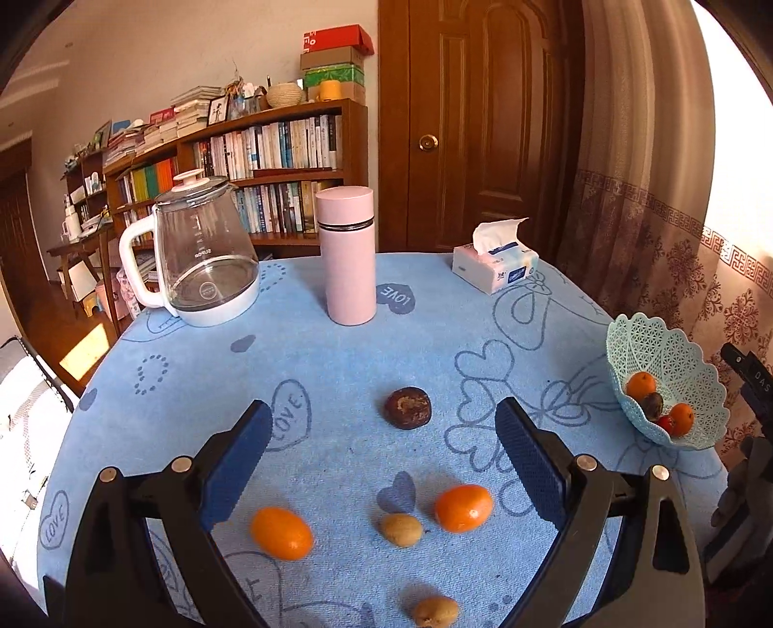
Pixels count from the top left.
If I put my fingers on the right side of the kettle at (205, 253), from the camera's view, are they between the kettle and the dark fruit at (406, 408)?
A: no
B: yes
B

Quick one: tapping the kettle to move it nearer the pink flask. left or right side, as seen in the image?
A: right
B: left
B

If the items were numbered upward starting from the bottom of the picture, which of the kettle or the brown fruit at (404, 531) gets the larger number?
A: the brown fruit
B: the kettle
B

